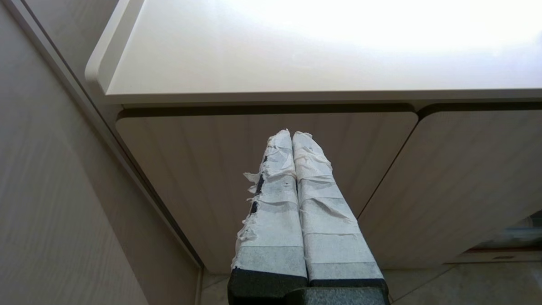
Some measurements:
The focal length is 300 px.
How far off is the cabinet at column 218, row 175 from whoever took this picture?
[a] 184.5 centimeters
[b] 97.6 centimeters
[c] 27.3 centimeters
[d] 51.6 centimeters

d

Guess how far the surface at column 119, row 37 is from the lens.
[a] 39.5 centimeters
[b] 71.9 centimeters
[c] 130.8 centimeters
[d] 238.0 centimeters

a

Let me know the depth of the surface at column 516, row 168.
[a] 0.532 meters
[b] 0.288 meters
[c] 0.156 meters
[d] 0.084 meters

a

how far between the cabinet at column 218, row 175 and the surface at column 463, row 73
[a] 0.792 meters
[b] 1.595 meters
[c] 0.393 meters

c

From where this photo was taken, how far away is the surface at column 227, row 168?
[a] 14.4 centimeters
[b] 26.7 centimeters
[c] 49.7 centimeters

c

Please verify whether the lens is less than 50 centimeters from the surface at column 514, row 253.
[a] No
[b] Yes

a

